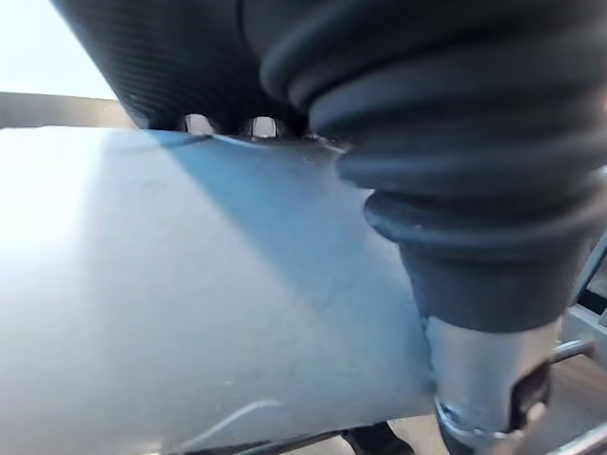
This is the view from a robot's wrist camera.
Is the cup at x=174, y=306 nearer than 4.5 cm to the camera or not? No
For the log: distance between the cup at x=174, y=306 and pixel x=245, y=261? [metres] 0.017
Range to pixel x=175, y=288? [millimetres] 65
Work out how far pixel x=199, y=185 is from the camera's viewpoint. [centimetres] 7.2
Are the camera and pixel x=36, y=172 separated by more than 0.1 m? No
